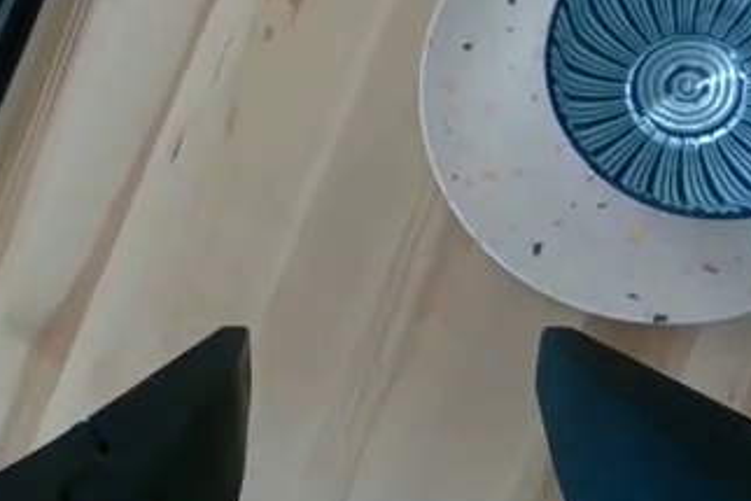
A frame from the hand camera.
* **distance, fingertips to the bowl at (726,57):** 9.7 inches.
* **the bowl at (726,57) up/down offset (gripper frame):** 0.8 inches up.
